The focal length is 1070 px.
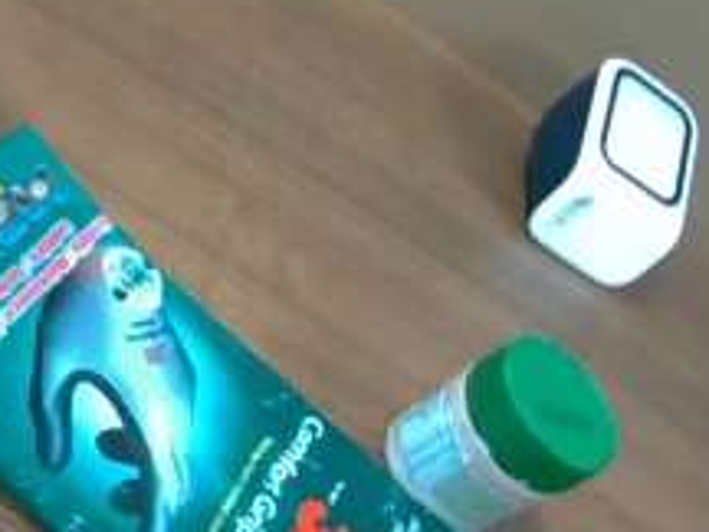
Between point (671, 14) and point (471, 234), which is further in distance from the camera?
point (671, 14)

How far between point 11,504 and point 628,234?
0.458 metres

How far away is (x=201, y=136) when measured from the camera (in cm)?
56.3

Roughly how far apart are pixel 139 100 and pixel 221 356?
16.3cm

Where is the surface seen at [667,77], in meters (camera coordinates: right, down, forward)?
(0.220, -0.136, 0.805)

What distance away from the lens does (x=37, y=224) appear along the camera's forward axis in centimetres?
42.7

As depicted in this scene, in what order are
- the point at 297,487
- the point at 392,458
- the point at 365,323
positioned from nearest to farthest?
the point at 297,487 → the point at 392,458 → the point at 365,323

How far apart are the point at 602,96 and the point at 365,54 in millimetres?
154

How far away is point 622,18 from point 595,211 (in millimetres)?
162

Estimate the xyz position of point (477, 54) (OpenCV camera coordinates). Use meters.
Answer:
(0.087, -0.157, 0.806)

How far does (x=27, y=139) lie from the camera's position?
45.3 centimetres

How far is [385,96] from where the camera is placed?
2.309 ft

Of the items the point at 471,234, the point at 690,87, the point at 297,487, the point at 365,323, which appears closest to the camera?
the point at 297,487

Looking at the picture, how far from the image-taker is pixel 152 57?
57.2cm

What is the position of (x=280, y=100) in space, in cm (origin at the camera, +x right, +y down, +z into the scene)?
(-4.5, -9.8, 62.7)

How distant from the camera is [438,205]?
26.38 inches

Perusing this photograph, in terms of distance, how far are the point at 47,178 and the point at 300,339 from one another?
150 mm

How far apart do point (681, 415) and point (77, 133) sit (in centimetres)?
42.3

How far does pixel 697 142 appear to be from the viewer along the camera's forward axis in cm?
76.1

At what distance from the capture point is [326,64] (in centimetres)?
68.1

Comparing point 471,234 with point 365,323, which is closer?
point 365,323

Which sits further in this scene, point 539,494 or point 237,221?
point 237,221

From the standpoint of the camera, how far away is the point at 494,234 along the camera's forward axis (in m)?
0.691
